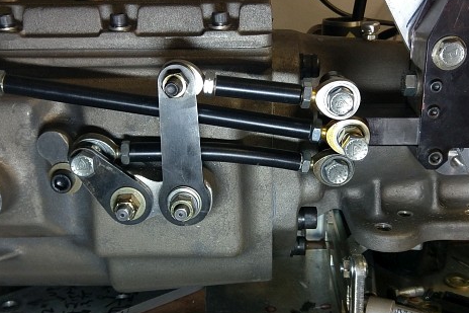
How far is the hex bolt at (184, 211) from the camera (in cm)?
39.6
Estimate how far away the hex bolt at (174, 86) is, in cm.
40.7
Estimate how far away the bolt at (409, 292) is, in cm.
59.1
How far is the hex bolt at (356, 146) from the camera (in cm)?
39.4
